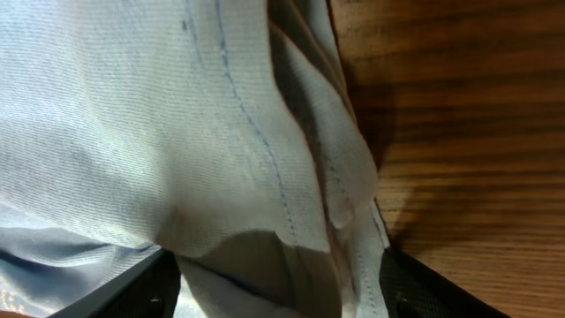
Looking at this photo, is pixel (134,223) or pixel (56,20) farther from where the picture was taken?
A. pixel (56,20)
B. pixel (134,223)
B
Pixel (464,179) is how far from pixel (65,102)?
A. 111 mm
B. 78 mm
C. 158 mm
A
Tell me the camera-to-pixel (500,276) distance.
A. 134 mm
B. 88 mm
B
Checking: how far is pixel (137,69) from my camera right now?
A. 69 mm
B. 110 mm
A
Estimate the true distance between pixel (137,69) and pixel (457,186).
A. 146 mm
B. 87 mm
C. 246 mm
B
